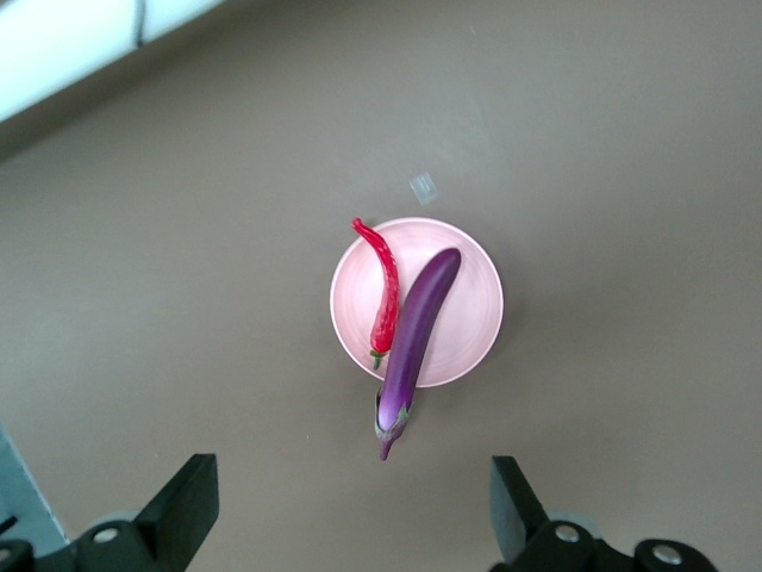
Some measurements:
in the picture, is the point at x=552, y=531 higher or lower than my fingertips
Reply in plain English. In the picture, the point at x=552, y=531 appears lower than the fingertips.
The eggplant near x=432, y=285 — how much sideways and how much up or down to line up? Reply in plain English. Slide 0.062 m to the right and 0.038 m up.
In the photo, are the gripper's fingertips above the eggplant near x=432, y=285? No.
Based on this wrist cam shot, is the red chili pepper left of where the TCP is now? No.
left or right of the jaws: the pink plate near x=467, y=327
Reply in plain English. Right, judging by the image.
